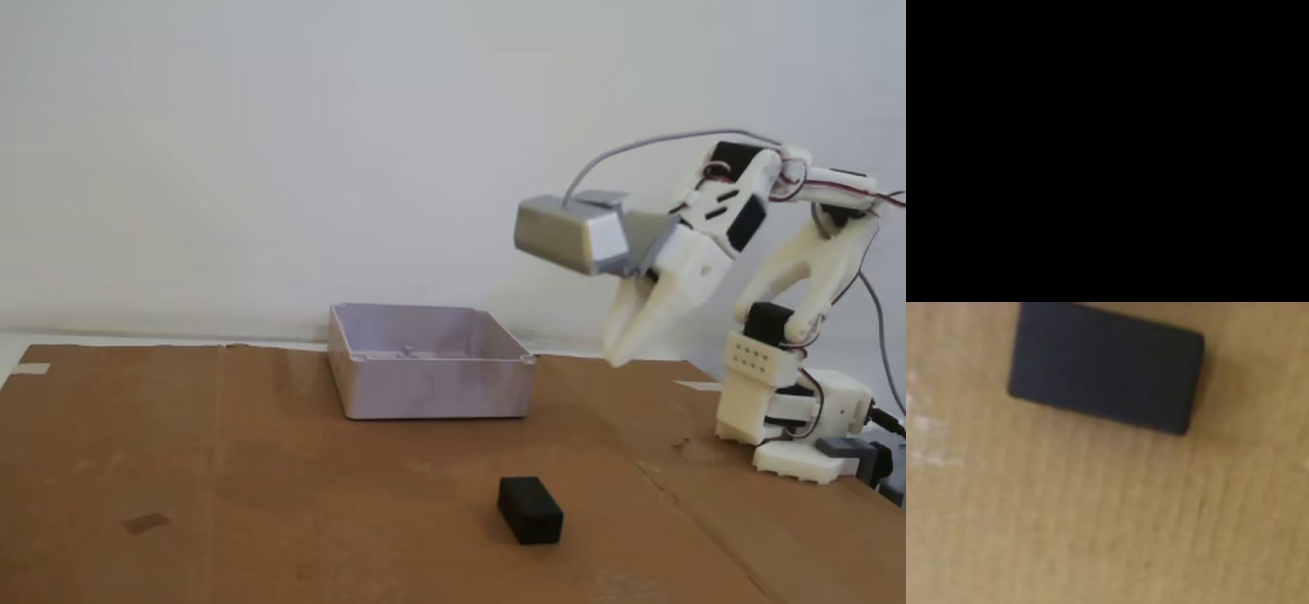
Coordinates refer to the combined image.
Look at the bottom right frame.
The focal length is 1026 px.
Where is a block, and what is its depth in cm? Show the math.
Position in the image: (1106, 365)
Opposite edges: (1014, 343), (1197, 385)
Apparent size = sqrt((1197 - 1014)^2 + (385 - 343)^2) = 188 px
Real size ≈ 3.5 cm
Distance = focal length * real size / apparent size = 1026 * 3.5 / 188 = 19.1 cm
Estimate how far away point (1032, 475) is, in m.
0.211
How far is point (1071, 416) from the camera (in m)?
0.209
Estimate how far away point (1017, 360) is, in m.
0.192
